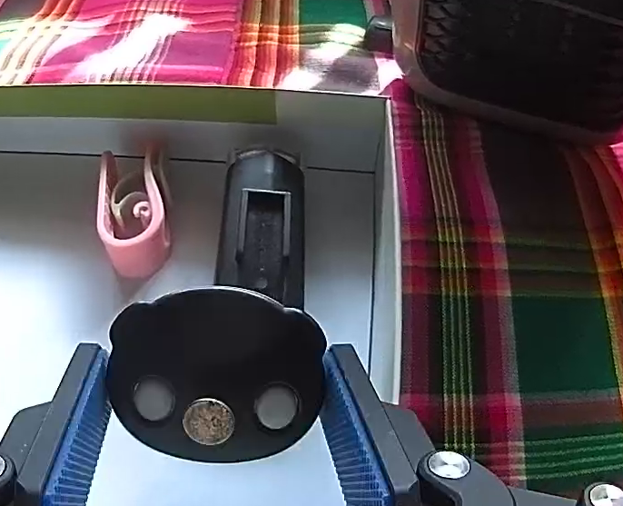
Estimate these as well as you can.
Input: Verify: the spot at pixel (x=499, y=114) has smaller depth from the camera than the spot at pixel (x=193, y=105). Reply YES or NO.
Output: NO.
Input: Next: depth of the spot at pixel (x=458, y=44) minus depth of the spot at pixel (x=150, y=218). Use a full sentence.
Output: Seen from the camera, the spot at pixel (x=458, y=44) lies further off than the spot at pixel (x=150, y=218) by about 2.7 cm.
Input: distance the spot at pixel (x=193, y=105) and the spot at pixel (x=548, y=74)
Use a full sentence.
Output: The direct distance between the spot at pixel (x=193, y=105) and the spot at pixel (x=548, y=74) works out to 13.2 cm.
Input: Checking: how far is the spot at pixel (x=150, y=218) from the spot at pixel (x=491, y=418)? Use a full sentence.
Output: Going straight from the spot at pixel (x=150, y=218) to the spot at pixel (x=491, y=418) covers 11.9 cm.
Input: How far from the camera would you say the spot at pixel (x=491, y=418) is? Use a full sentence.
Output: The spot at pixel (x=491, y=418) appears at a camera distance of 15.1 cm.
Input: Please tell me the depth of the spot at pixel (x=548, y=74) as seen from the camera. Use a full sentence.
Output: In camera coordinates, the spot at pixel (x=548, y=74) has a depth of 18.9 cm.
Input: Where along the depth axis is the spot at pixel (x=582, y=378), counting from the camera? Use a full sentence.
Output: The distance from the camera to the spot at pixel (x=582, y=378) is 15.8 cm.
